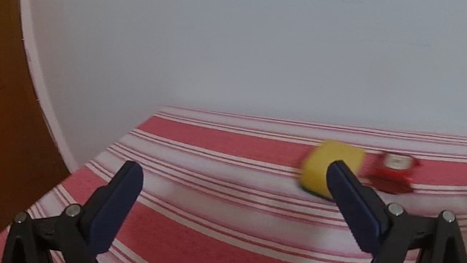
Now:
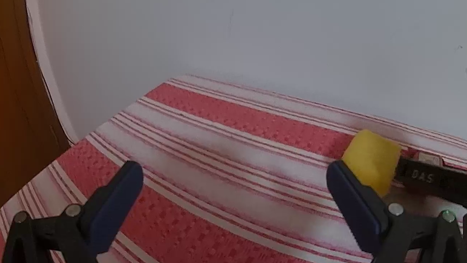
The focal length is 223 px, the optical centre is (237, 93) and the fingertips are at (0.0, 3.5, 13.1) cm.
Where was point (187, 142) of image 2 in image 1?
[176, 165]
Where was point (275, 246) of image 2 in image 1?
[272, 254]
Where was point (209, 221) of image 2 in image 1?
[207, 235]
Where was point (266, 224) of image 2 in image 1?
[261, 235]
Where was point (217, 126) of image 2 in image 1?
[202, 150]
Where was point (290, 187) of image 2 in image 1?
[278, 200]
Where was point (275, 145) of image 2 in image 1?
[252, 161]
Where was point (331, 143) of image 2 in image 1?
[298, 155]
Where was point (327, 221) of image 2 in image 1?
[320, 229]
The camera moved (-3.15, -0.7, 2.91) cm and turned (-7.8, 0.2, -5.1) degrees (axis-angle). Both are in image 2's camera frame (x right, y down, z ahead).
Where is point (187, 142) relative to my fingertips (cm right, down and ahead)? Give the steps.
Same point in image 1: (176, 165)
Lens distortion: too large to triangulate
Depth ≈ 30.6 cm
Right of the camera ≈ -7.1 cm
Down from the camera ≈ 7.0 cm
Offset = (right, down, depth) - fingertips = (-7.1, 7.0, 30.6) - (0.0, 3.5, 13.1) = (-7.1, 3.5, 17.5) cm
Would the fingertips close on that exact spot? no
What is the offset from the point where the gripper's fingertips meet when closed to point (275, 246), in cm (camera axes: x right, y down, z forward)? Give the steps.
Same point in image 1: (272, 254)
Lens distortion: too large to triangulate
Depth ≈ 18.1 cm
Right of the camera ≈ 3.8 cm
Down from the camera ≈ 15.3 cm
Offset = (right, down, depth) - fingertips = (3.8, 15.3, 18.1) - (0.0, 3.5, 13.1) = (3.8, 11.8, 5.0) cm
Would the fingertips close on that exact spot? no
